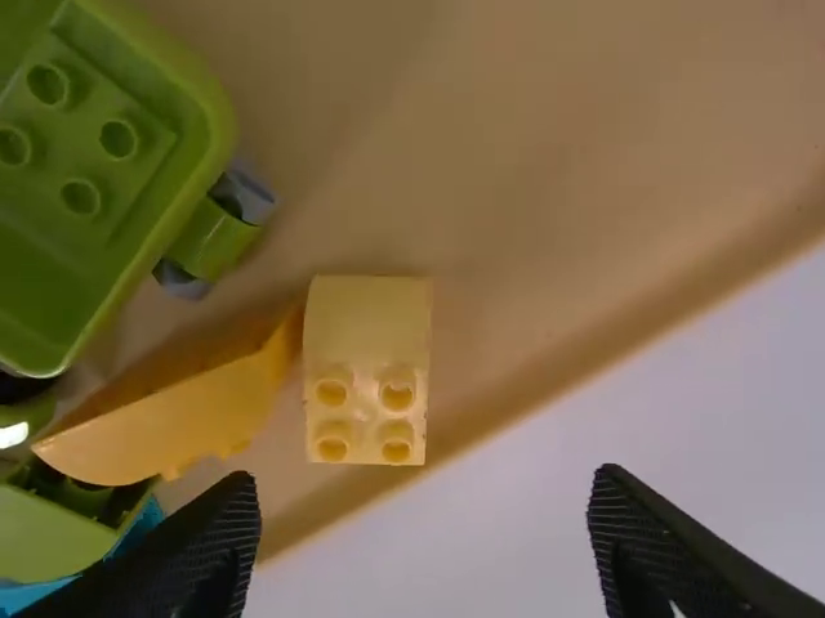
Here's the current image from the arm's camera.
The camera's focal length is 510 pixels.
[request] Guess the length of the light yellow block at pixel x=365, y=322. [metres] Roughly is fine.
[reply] 0.05 metres
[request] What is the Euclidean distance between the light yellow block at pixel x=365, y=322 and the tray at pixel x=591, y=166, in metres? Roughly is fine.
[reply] 0.07 metres
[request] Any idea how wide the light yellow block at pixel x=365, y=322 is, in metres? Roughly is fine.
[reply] 0.03 metres
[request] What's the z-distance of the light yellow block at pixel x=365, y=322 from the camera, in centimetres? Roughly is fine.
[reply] 13 centimetres
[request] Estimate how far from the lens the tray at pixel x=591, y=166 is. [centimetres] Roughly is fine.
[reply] 13 centimetres
